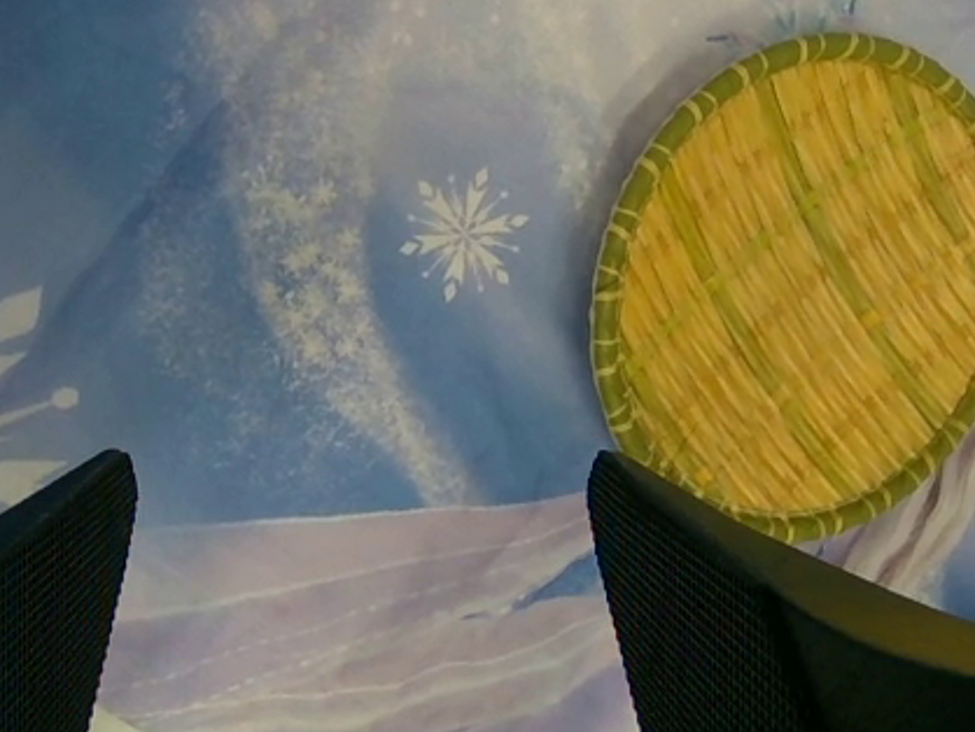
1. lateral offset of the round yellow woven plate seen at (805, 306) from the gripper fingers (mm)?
Should be 157 mm to the right.
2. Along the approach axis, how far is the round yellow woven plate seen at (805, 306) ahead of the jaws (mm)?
142 mm.
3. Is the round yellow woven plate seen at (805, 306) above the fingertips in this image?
Yes.
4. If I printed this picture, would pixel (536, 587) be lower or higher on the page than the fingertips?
Pixel (536, 587) is lower in the picture.
